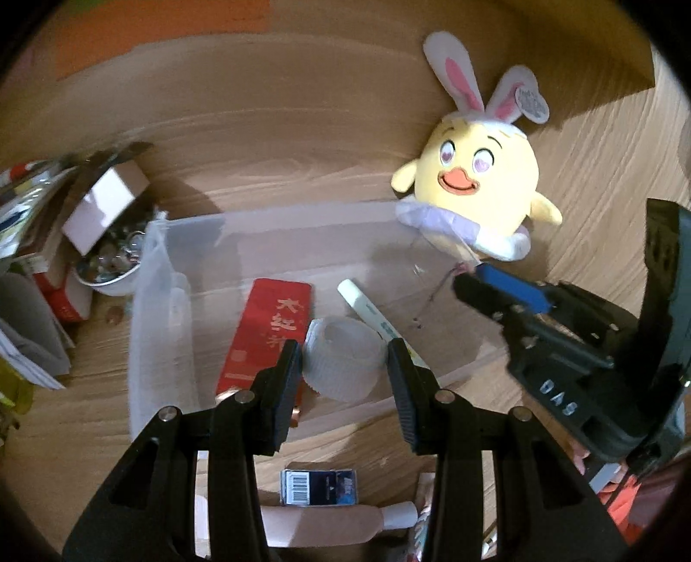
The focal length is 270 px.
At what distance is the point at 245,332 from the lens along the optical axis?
0.19 m

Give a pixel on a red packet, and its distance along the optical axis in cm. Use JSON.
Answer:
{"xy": [268, 329], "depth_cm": 19.8}

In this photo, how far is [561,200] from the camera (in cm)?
24.0

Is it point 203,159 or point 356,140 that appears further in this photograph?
point 356,140

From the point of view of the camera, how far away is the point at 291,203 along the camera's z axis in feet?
1.01

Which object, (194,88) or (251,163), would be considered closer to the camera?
(194,88)

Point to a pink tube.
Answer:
[311,525]

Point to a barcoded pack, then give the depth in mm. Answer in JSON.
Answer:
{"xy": [320, 486], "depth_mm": 135}

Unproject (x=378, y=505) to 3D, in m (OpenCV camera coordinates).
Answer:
(0.023, 0.158, 0.136)

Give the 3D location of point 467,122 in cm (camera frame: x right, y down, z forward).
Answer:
(12.9, -16.6, 22.3)

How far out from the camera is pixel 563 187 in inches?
9.13

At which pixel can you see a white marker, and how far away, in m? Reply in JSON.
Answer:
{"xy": [372, 311], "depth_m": 0.221}

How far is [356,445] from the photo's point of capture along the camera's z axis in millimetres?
165

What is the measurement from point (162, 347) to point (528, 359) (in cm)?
19.9

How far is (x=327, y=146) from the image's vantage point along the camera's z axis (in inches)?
10.64

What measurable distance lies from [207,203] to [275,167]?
0.09 metres

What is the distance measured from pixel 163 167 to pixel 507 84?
1.319 ft

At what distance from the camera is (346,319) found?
12.3 cm

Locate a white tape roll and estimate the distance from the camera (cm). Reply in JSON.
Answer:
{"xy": [343, 363], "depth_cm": 10.0}

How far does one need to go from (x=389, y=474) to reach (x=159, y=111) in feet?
1.15

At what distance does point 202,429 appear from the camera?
6.3 centimetres

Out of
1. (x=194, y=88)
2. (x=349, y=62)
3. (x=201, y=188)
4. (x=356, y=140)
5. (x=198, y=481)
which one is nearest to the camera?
(x=198, y=481)

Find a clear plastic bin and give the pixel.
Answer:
(182, 242)
